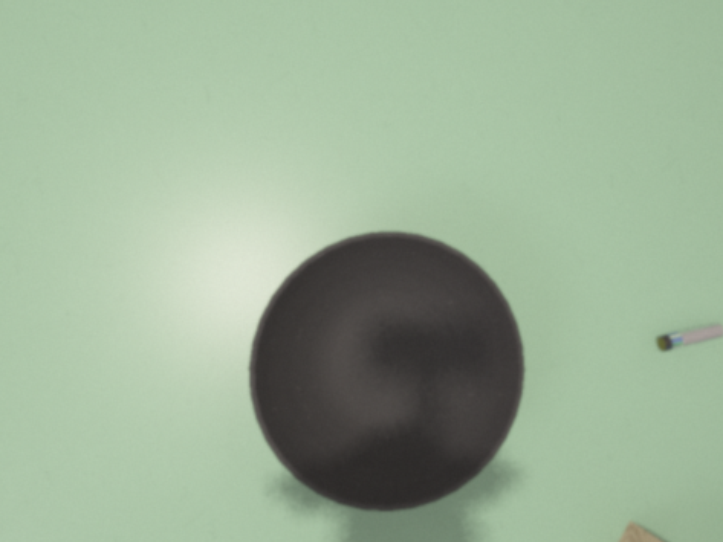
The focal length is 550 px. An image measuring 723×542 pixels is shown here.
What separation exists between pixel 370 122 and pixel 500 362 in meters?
0.17

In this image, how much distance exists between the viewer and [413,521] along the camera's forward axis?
333 mm

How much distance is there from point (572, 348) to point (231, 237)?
22.6cm

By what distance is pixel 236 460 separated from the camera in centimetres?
32.8

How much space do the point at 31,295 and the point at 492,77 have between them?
1.009 feet

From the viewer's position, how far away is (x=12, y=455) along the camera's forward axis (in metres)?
0.32

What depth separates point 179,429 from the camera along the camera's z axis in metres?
0.33

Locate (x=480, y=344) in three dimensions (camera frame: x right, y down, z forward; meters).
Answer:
(0.072, 0.044, 0.324)

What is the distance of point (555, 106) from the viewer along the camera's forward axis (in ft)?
1.17

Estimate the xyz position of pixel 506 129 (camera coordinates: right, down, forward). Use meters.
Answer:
(0.096, -0.093, 0.354)

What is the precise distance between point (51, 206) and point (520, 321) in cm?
28.8

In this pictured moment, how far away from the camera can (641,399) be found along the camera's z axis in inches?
13.74

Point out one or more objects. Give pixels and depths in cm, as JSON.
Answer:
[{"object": "battery", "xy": [690, 336], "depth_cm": 34.4}, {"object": "bowl", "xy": [387, 371], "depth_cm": 33.4}]

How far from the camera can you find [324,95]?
0.35 m

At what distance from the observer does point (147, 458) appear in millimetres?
325
